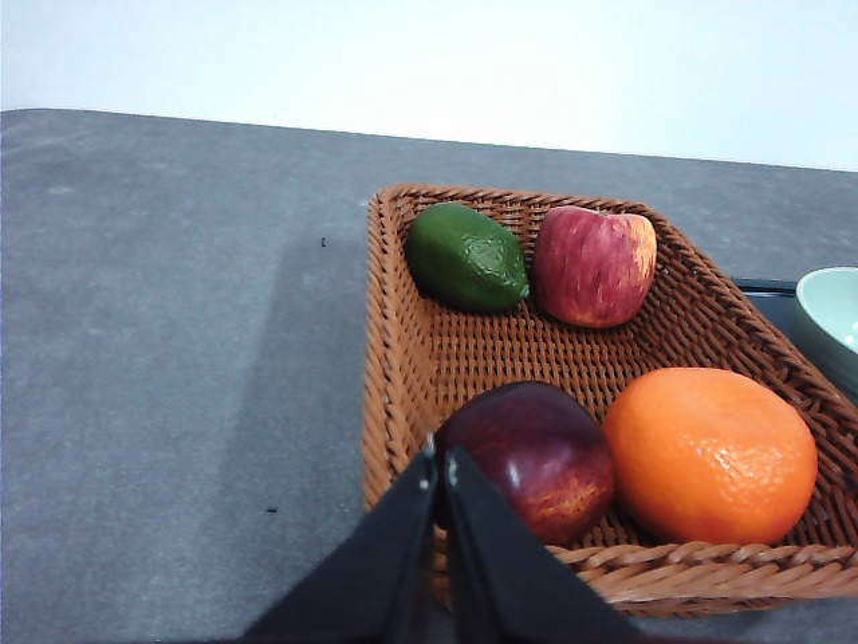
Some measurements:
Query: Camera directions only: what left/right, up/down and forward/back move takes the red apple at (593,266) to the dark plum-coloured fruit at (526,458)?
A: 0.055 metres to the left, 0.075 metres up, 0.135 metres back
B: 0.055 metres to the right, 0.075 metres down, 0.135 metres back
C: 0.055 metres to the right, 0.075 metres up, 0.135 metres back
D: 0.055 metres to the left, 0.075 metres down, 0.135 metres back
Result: D
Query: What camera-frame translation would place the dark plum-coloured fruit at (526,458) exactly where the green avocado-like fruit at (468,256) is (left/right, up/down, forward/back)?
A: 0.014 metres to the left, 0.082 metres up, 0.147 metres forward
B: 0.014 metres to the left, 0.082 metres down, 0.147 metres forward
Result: A
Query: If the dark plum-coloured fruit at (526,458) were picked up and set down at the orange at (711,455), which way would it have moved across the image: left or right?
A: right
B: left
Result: A
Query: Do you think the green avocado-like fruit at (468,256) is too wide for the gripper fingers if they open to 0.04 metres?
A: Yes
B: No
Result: A
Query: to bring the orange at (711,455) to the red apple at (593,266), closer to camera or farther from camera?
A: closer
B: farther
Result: B
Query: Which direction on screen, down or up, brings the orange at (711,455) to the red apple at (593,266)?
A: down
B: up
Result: B
